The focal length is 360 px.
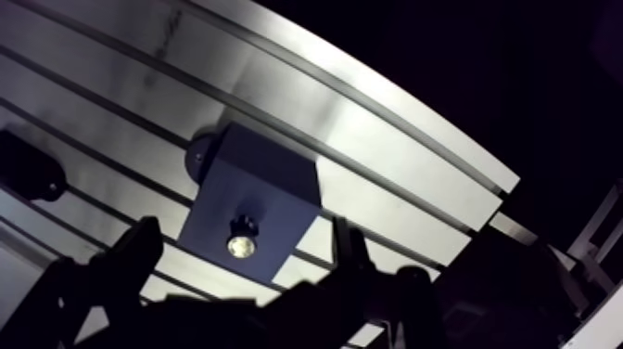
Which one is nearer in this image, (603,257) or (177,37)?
(177,37)

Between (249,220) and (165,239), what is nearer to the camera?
(249,220)

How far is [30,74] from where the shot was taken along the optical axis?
23.4cm

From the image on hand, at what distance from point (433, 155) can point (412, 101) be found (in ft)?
0.170

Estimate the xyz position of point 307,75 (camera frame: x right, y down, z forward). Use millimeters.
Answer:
(0, -79, 252)

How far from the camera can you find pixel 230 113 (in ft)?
0.864

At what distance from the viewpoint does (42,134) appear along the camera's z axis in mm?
262

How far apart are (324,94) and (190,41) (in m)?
0.107

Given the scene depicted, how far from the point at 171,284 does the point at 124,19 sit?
0.858 ft

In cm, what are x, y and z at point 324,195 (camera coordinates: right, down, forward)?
(1.4, 0.9, 29.9)

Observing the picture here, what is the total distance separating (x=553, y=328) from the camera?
1.469 m

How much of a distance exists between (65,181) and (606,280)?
2421mm

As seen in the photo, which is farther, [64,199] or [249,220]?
[64,199]

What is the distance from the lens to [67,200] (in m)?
0.294

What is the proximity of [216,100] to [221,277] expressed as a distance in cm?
17.7

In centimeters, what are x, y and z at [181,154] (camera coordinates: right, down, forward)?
(-10.3, -2.4, 27.8)

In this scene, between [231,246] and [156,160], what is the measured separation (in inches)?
4.71

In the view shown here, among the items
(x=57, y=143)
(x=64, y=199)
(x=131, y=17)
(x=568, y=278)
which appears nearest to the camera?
(x=131, y=17)

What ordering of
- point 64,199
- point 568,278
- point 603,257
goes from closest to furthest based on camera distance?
1. point 64,199
2. point 568,278
3. point 603,257

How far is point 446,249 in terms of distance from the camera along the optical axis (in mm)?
333

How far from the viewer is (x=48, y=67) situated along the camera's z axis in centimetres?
23.3

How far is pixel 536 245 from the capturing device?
61.94 inches

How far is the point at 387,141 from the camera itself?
278mm
